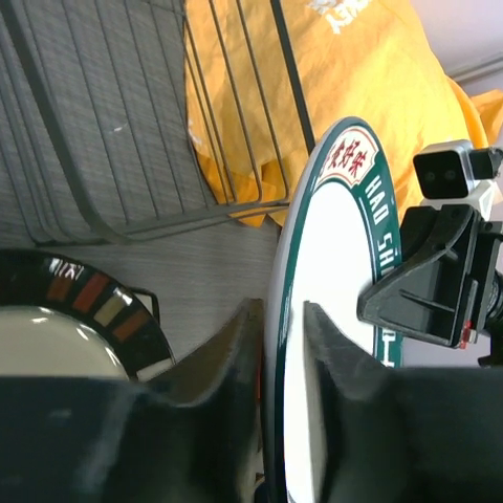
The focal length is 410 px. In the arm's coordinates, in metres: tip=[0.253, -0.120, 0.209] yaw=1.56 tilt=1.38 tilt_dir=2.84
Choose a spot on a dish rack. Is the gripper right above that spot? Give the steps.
Dish rack: pixel (81, 79)
Where the gripper would land: (37, 340)
Gap right in the picture ~ 0.001 m
Gap up in the picture ~ 0.201 m
Picture right, in the arm's axes = (cos(yaw), sin(yaw)) = (cos(1.56), sin(1.56)) = (0.011, 1.000)
Picture up, in the arm's axes = (-sin(yaw), cos(yaw)) = (-1.000, 0.011)
Move = gap right * picture right + gap up * picture up = 0.001 * (0.011, 1.000) + 0.201 * (-1.000, 0.011) = (-0.201, 0.003) m
Goal = tip + move = (0.253, -0.120) + (-0.201, 0.003) = (0.052, -0.117) m
Length of the move = sqrt((-0.201)**2 + 0.003**2) = 0.201 m
Lined up (within 0.02 m)? 0.201 >= 0.02, so no
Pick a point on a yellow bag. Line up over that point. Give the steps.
Yellow bag: pixel (367, 62)
Where the gripper would land: (37, 340)
Gap right in the picture ~ 0.231 m
Gap up in the picture ~ 0.328 m
Picture right, in the arm's axes = (cos(yaw), sin(yaw)) = (cos(1.56), sin(1.56)) = (0.011, 1.000)
Picture up, in the arm's axes = (-sin(yaw), cos(yaw)) = (-1.000, 0.011)
Move = gap right * picture right + gap up * picture up = 0.231 * (0.011, 1.000) + 0.328 * (-1.000, 0.011) = (-0.325, 0.235) m
Goal = tip + move = (0.253, -0.120) + (-0.325, 0.235) = (-0.072, 0.115) m
Length of the move = sqrt((-0.325)**2 + 0.235**2) = 0.401 m
Lined up before the move (within 0.02 m)? 0.401 >= 0.02, so no
